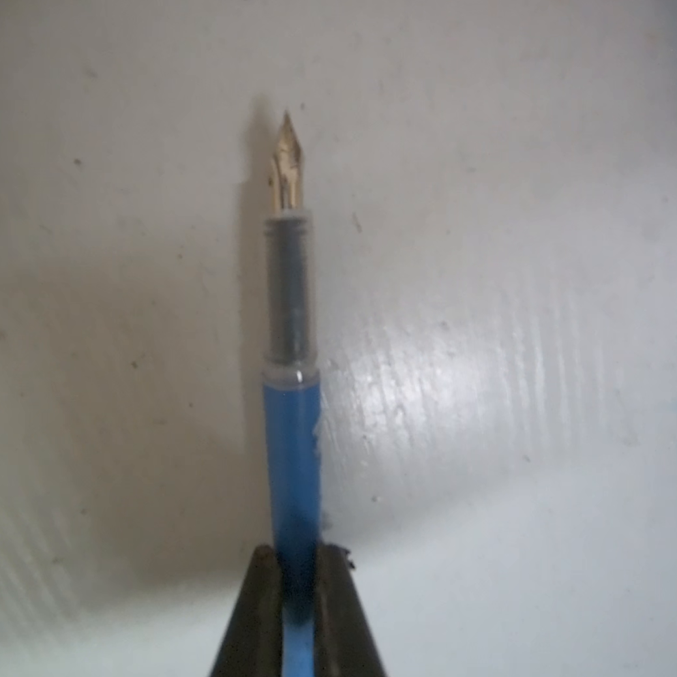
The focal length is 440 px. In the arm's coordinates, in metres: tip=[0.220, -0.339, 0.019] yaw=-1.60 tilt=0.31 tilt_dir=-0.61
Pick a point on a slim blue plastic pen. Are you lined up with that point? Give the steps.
Slim blue plastic pen: pixel (292, 448)
Going straight down, the gripper lands at: (294, 570)
Gap right in the image ≈ 0.000 m
Gap up in the image ≈ 0.027 m
Image right, in the arm's axes = (cos(yaw), sin(yaw)) = (cos(-1.60), sin(-1.60)) = (-0.029, -1.000)
Image up, in the arm's axes = (-sin(yaw), cos(yaw)) = (1.000, -0.029)
Move = gap right × image right + gap up × image up = 0.000 × (-0.029, -1.000) + 0.027 × (1.000, -0.029) = (0.027, -0.001) m
Target = tip + move = (0.220, -0.339) + (0.027, -0.001) = (0.247, -0.340) m
Distance to move = √(0.027² + (-0.001)²) = 0.027 m
Lined up (within 0.02 m)? 0.027 ≥ 0.02, so no
